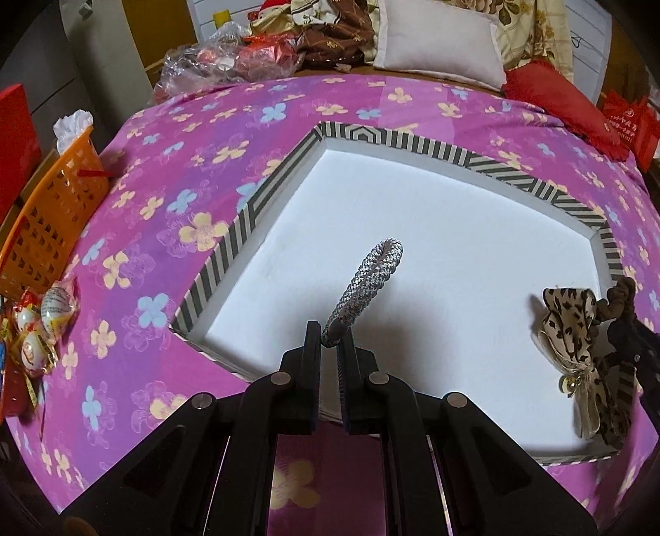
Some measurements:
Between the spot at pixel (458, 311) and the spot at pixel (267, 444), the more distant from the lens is the spot at pixel (458, 311).
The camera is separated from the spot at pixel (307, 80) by 40.9 centimetres.
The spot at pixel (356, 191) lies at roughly 21.2 centimetres from the camera.
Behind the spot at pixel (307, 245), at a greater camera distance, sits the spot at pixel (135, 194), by 8.1 centimetres.
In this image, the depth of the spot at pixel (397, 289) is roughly 16.3 centimetres.
